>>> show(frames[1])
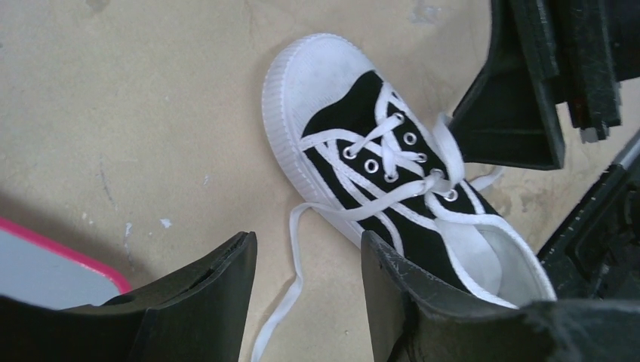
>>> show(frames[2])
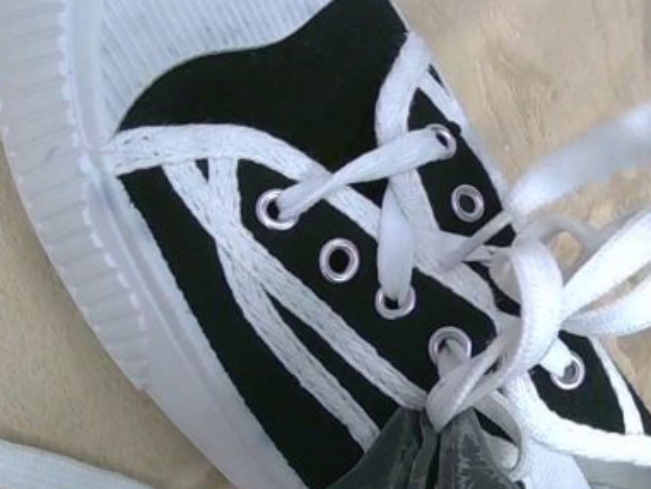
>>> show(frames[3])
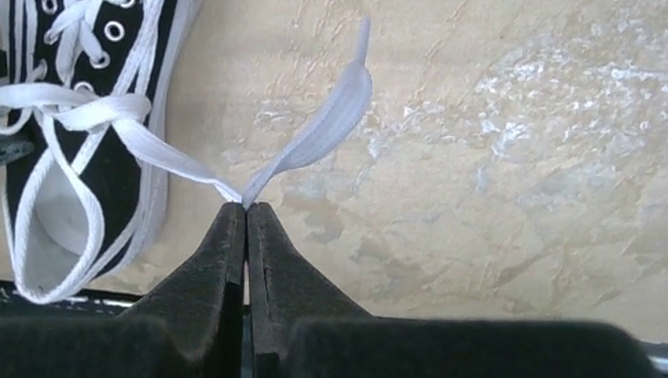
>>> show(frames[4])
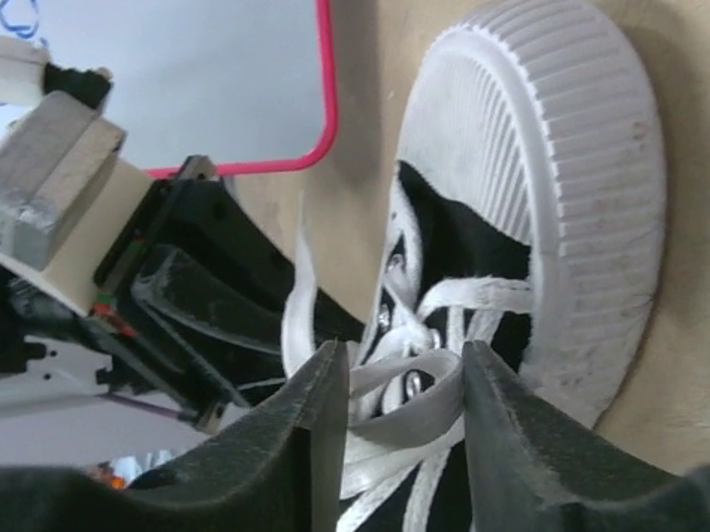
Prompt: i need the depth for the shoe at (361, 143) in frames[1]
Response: 8.0 inches.

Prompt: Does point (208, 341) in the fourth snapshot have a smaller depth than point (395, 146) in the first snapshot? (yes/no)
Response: No.

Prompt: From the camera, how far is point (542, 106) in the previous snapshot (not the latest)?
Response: 11.7 inches.

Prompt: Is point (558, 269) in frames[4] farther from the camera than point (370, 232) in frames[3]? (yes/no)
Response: No.

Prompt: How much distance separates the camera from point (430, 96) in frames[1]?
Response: 11.1 inches.

